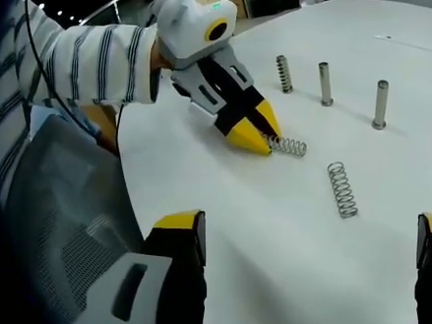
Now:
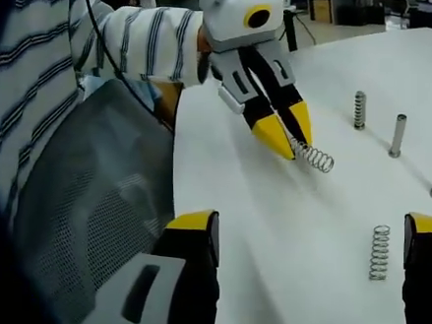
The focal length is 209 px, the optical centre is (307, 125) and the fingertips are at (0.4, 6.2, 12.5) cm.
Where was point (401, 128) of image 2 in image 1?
[326, 77]
